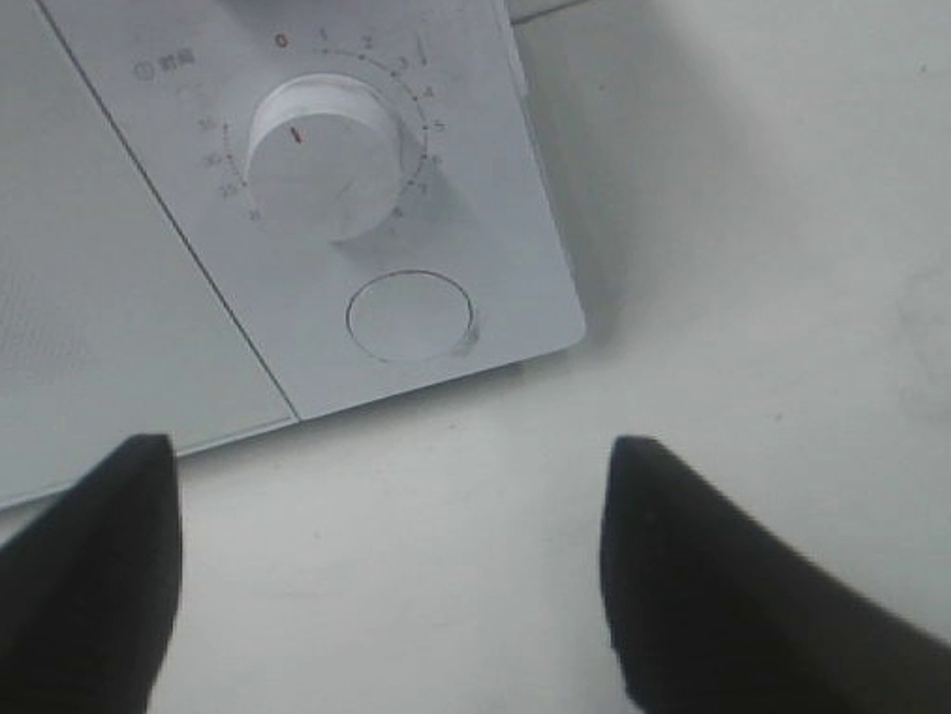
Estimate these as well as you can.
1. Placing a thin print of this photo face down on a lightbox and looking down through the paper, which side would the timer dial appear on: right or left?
Right.
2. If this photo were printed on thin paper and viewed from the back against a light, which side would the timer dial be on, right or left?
Right.
